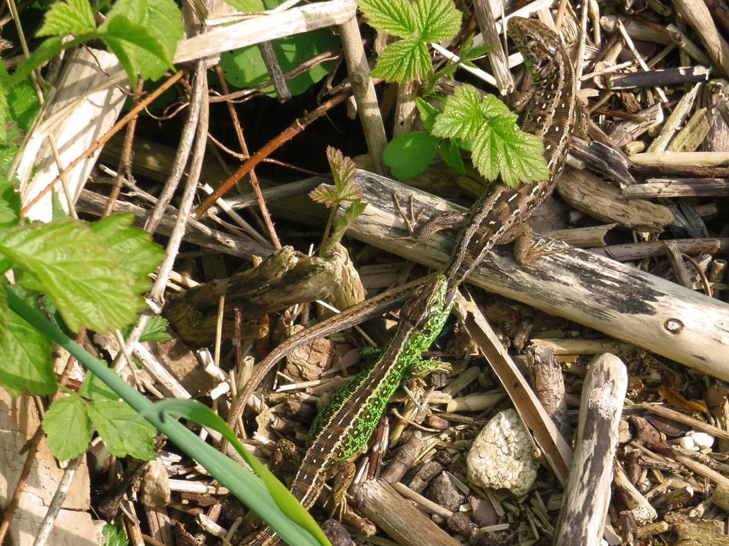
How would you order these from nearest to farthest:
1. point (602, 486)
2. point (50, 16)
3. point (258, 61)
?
point (50, 16), point (602, 486), point (258, 61)

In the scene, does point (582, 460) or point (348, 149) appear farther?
point (348, 149)

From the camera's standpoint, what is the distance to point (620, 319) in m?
3.49

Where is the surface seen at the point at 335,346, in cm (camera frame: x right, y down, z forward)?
(-16, 41, 397)

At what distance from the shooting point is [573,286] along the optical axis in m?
3.55

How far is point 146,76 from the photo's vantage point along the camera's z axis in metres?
2.22

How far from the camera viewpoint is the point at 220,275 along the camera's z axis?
4136mm

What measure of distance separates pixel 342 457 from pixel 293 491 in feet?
0.93

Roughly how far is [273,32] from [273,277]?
1.11 m

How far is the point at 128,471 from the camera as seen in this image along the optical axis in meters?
3.46

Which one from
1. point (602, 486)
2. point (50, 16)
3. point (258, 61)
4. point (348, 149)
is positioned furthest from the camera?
point (348, 149)

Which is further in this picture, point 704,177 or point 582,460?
point 704,177

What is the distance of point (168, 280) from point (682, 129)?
298 centimetres

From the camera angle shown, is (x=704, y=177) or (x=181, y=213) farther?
(x=704, y=177)

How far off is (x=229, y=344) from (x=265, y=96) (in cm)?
151

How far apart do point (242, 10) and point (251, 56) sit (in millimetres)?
1481

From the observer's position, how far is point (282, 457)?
3665 millimetres

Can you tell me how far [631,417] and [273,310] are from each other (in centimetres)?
190

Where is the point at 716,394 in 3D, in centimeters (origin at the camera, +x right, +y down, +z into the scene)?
(178, 61, 351)

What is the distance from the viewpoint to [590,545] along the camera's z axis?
3006 millimetres

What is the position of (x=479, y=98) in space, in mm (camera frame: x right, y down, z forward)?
(569, -858, 3551)

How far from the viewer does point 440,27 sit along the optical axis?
3.49 meters

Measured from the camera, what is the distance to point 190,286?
390 centimetres
